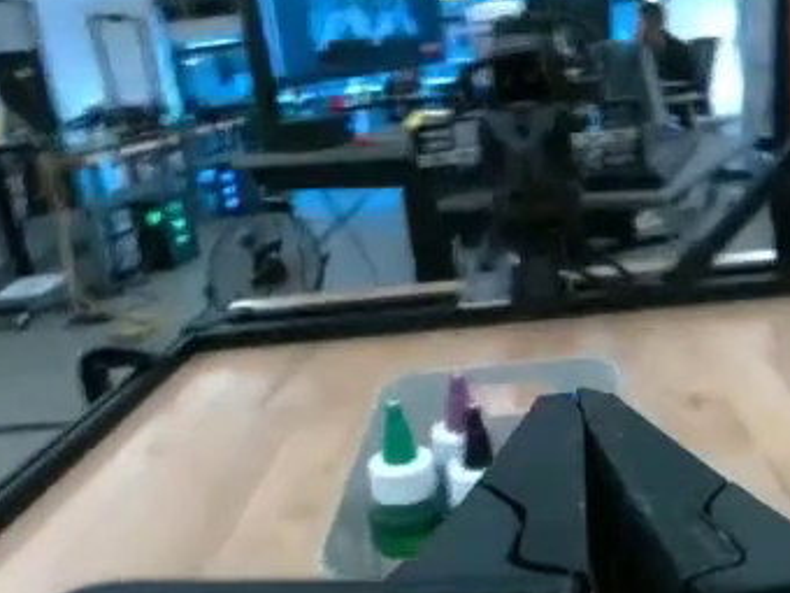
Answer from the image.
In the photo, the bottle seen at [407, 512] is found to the left of the gripper.
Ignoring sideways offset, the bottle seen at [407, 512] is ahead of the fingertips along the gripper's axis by 6 in.
